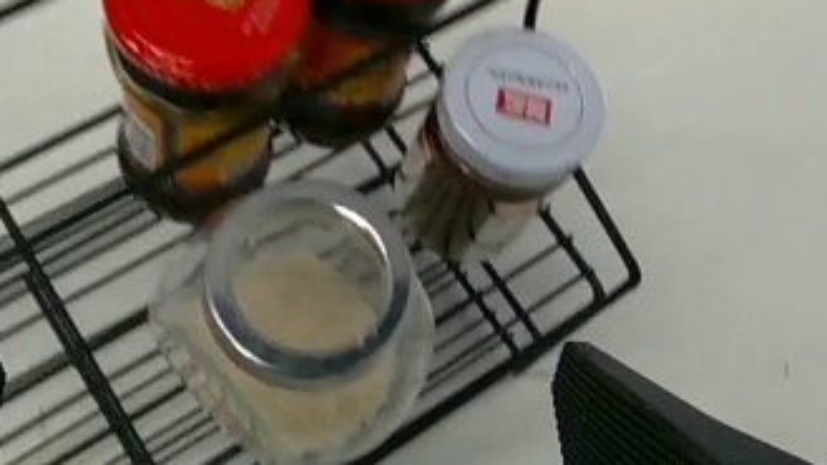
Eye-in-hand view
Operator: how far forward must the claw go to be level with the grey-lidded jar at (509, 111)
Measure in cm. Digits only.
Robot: 18.2
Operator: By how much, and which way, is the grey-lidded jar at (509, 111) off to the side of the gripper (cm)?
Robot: 7.5 to the right
